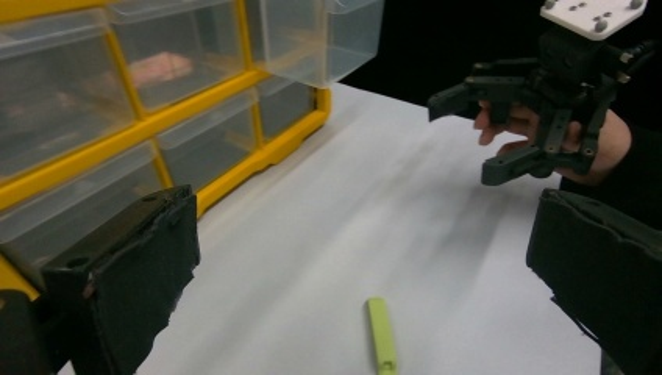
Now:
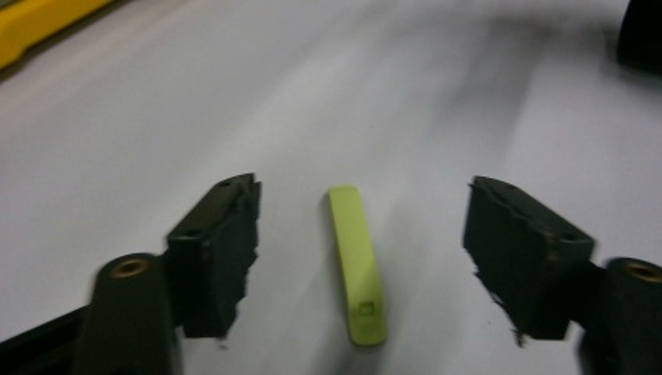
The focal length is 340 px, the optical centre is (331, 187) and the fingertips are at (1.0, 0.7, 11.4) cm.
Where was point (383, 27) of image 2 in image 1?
[403, 192]
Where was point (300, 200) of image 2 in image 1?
[351, 306]
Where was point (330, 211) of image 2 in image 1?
[368, 313]
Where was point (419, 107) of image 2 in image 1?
[423, 247]
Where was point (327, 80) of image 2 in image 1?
[368, 229]
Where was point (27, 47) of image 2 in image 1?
[205, 209]
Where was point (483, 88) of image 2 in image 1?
[463, 235]
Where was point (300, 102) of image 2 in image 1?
[352, 244]
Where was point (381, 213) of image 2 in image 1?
[398, 316]
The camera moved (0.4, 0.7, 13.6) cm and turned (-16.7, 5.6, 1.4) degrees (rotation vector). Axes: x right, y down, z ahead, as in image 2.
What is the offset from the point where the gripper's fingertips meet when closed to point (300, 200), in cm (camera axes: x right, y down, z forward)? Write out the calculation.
Same point in image 1: (351, 306)
Lens distortion: small, but there's too little parallax to triangulate reliably
Depth: about 15.6 cm
Right of the camera = (x - centre x) * depth / focal length = (300 - 331) * 15.6 / 340 = -1.4 cm
Down from the camera = (y - centre y) * depth / focal length = (200 - 187) * 15.6 / 340 = 0.6 cm
From the fingertips = (right, down, depth) - fingertips = (-1.4, 0.6, 15.6) - (1.0, 0.7, 11.4) = (-2.4, -0.1, 4.2) cm
Would the fingertips close on that exact spot? no
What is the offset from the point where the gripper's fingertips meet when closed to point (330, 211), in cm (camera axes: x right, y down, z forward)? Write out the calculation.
Same point in image 1: (368, 313)
Lens distortion: small
Without the rotation = (368, 313) rotated by (16.7, -5.6, -1.4) degrees = (335, 208)
Shift in x = 335 - 330 = 5 px, too small to triangulate
Depth: about 15.4 cm
Right of the camera = (x - centre x) * depth / focal length = (330 - 331) * 15.4 / 340 = 0.0 cm
Down from the camera = (y - centre y) * depth / focal length = (211 - 187) * 15.4 / 340 = 1.1 cm
From the fingertips = (right, down, depth) - fingertips = (0.0, 1.1, 15.4) - (1.0, 0.7, 11.4) = (-1.0, 0.4, 4.0) cm
Would the fingertips close on that exact spot? no
